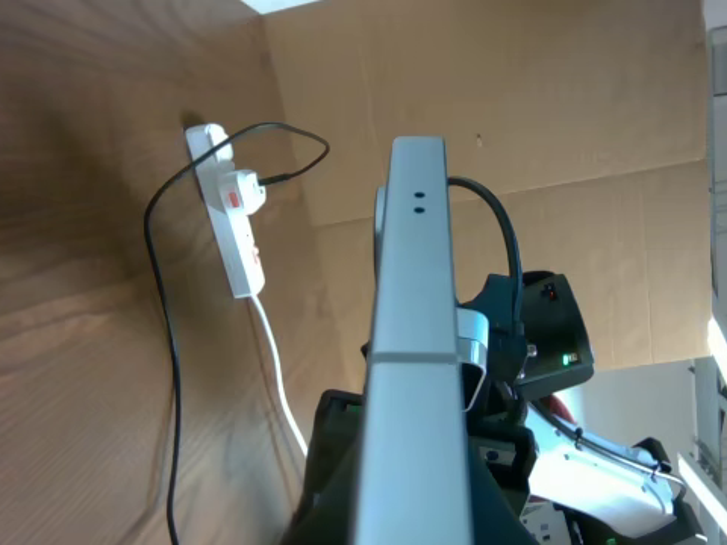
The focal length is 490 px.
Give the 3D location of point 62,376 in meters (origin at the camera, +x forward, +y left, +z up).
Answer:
(0.345, 0.200, -0.069)

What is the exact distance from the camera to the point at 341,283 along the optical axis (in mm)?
1070

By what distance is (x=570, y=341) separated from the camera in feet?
0.86

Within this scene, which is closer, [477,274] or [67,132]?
[67,132]

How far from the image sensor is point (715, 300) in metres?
2.95

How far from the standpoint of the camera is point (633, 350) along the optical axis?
996 mm

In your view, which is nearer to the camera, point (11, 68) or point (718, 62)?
point (11, 68)

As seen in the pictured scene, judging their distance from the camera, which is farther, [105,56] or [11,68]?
[105,56]

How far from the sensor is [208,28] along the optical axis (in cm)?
68.8

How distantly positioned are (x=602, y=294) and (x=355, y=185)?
55.3cm

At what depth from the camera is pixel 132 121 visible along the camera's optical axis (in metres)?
0.48

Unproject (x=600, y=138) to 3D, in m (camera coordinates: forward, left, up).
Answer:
(0.886, -0.445, 0.252)

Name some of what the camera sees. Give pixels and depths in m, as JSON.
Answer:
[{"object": "socket", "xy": [234, 212], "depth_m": 0.582}]

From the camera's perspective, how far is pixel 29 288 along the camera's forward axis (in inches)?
13.11

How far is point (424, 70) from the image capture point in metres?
0.91

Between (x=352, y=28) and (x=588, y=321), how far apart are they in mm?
747

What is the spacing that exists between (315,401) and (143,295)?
47.8 cm

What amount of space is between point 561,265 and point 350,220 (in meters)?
0.44
